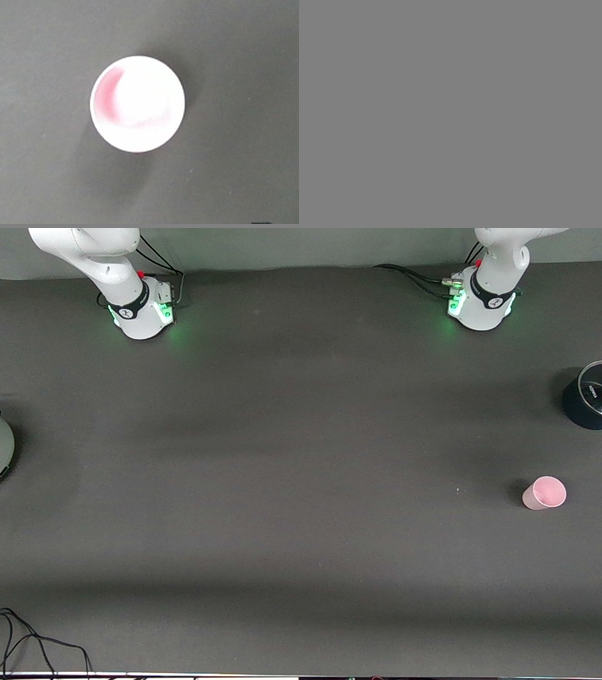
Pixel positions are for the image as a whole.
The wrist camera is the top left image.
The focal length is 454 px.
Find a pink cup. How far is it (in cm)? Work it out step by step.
Location: (137, 104)
Endpoints: (137, 56), (137, 152)
Span in pixels = 152 − 56 = 96 px
True span ≈ 7.7 cm
Depth = focal length × true span / span in pixels = 454 × 7.7 / 96 = 36.4 cm
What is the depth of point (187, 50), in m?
0.447
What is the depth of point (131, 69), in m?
0.384
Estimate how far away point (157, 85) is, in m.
0.385
